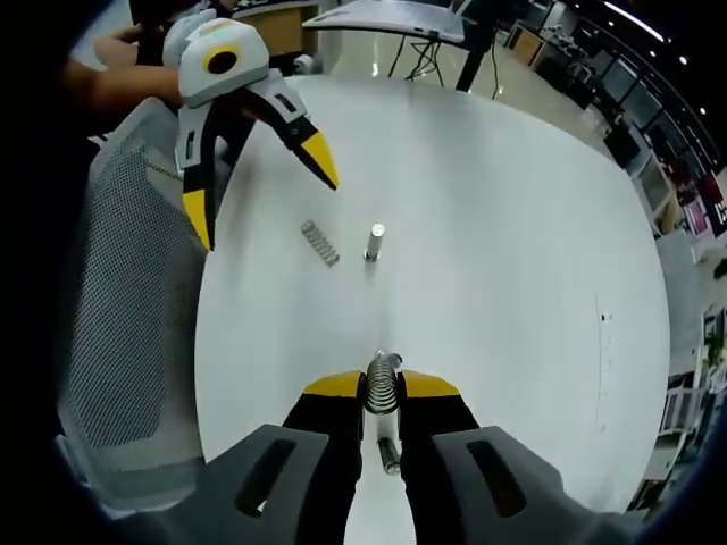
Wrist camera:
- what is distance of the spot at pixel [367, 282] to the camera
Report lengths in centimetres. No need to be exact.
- approx. 24cm
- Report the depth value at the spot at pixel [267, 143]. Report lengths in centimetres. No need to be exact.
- approx. 30cm
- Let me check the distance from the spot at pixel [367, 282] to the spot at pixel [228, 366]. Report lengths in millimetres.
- approx. 172mm
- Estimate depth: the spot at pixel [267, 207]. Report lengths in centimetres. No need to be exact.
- approx. 26cm
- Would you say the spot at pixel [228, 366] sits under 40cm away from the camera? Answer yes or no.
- yes
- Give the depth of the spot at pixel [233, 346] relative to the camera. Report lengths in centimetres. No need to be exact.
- approx. 21cm
